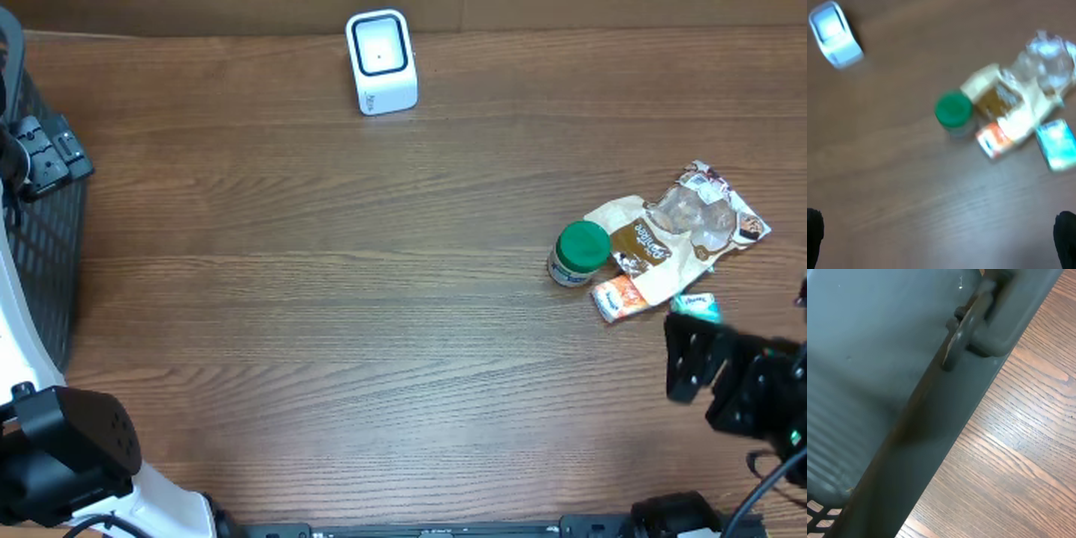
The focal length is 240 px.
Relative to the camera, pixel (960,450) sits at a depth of thirty-four centimetres.
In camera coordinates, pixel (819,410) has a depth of thirty-two centimetres.
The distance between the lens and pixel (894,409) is thirty-two centimetres.
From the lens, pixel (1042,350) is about thirty-three centimetres away.
